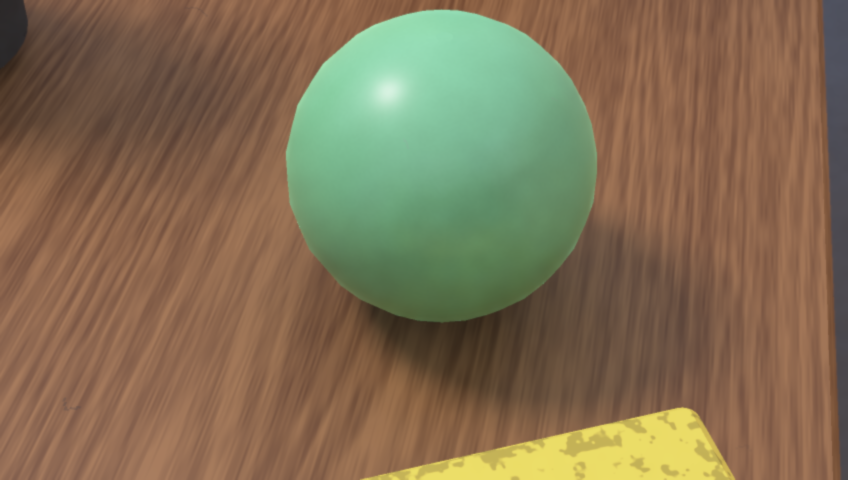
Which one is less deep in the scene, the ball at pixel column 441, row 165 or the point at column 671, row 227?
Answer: the ball at pixel column 441, row 165
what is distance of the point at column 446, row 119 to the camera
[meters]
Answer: approx. 0.272 m
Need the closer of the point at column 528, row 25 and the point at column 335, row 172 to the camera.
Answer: the point at column 335, row 172
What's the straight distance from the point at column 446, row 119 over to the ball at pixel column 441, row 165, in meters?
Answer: approx. 0.009 m
